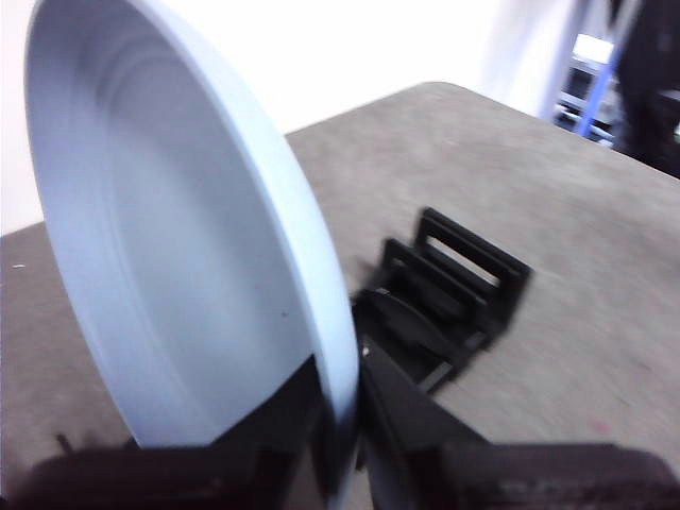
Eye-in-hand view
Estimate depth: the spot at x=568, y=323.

47.8 centimetres

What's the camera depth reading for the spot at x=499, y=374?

42.8 centimetres

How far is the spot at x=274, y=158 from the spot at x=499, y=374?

38.8 centimetres

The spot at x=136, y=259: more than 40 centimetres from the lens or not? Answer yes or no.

no

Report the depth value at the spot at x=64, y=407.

38.3 centimetres

